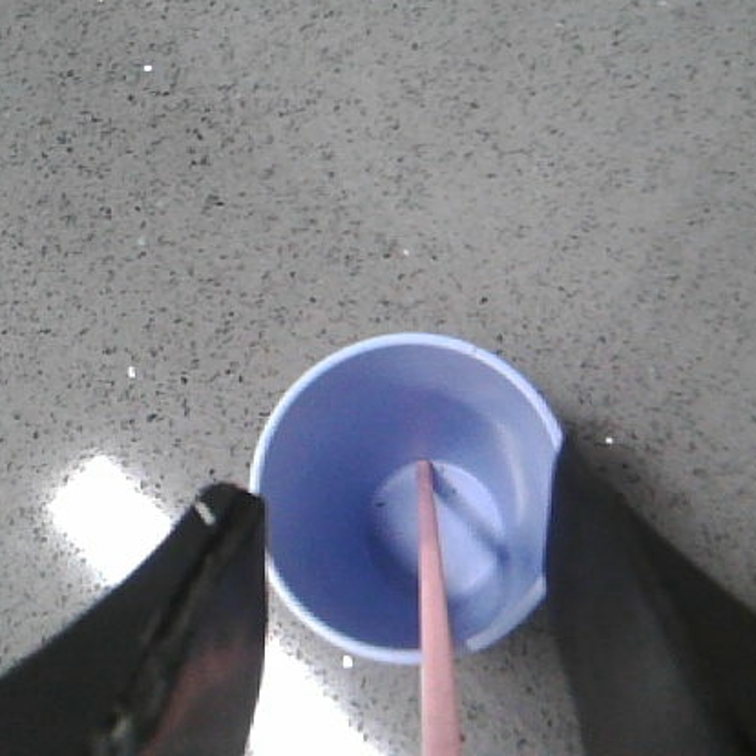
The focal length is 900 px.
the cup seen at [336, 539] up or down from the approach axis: down
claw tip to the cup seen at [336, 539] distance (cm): 16.2
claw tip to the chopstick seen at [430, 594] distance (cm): 10.5
